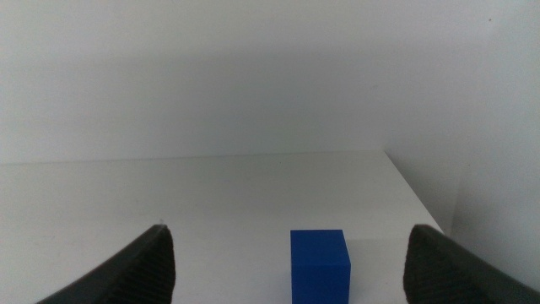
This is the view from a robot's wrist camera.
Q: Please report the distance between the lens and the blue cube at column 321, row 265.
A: 31.6 cm.
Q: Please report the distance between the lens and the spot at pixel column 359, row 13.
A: 57.6 cm.
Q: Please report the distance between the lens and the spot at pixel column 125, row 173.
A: 62.0 cm.
